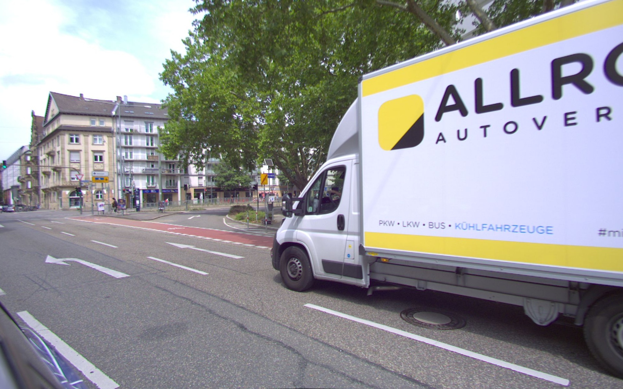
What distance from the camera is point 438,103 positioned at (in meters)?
3.46

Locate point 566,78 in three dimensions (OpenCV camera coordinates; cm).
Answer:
(219, -95, 273)

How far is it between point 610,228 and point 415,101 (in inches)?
81.2

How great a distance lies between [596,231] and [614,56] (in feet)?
4.29

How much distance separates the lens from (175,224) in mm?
20904

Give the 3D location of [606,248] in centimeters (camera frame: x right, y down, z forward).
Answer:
(236, 42, 255)

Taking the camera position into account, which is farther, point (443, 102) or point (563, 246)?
point (443, 102)

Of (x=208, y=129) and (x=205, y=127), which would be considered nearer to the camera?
(x=205, y=127)

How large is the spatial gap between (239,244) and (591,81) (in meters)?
9.93

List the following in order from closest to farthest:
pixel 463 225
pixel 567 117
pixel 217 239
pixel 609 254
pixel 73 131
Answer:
pixel 609 254, pixel 567 117, pixel 463 225, pixel 217 239, pixel 73 131

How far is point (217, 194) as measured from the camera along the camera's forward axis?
78019 millimetres

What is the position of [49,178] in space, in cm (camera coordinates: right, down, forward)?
(-5719, -326, 7191)

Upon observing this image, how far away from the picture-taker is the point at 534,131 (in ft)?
9.48

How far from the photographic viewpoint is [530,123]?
2.92m

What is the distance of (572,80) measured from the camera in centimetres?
269

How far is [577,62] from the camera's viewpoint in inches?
105

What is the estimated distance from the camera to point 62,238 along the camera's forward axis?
1376 cm

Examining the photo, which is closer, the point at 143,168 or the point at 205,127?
the point at 205,127

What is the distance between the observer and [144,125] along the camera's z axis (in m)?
68.8

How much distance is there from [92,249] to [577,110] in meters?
11.9

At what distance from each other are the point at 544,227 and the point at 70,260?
9849 millimetres

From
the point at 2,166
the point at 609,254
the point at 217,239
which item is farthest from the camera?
the point at 2,166

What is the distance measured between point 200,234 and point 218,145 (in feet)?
67.3
